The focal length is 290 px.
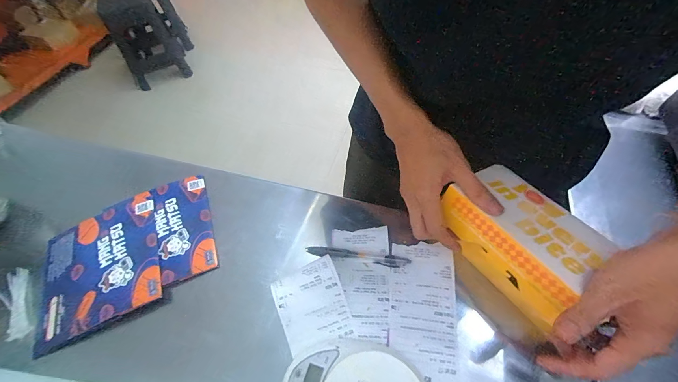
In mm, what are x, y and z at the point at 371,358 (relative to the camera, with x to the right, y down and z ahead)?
(34, 175, 305)

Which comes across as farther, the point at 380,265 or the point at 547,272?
the point at 380,265

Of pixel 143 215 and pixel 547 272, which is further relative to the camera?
pixel 143 215

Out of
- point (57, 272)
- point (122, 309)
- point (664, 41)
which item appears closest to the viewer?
point (664, 41)

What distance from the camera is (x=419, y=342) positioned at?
33.5cm

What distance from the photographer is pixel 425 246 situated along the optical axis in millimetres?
396

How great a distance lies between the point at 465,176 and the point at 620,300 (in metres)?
0.160

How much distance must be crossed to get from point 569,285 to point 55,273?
2.025 ft

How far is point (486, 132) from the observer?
383 mm

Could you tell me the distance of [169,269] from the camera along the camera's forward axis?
1.285 ft

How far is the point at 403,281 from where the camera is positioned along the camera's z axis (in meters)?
0.371

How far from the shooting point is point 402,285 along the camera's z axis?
0.368m

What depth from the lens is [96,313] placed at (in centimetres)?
35.9

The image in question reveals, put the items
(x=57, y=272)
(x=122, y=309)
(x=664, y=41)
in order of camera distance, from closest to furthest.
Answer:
(x=664, y=41), (x=122, y=309), (x=57, y=272)

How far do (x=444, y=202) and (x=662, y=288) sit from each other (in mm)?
182

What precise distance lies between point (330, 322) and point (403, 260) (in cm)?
12.0

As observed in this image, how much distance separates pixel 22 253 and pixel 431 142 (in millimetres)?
693

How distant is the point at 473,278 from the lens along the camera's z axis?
40.5 cm

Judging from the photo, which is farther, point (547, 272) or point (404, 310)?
point (404, 310)

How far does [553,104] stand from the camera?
338 millimetres

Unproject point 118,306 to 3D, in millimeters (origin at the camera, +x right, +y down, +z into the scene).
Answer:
(-274, 143, 362)

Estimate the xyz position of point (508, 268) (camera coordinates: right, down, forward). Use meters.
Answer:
(0.179, 0.081, 0.308)

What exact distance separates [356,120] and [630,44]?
0.337 meters
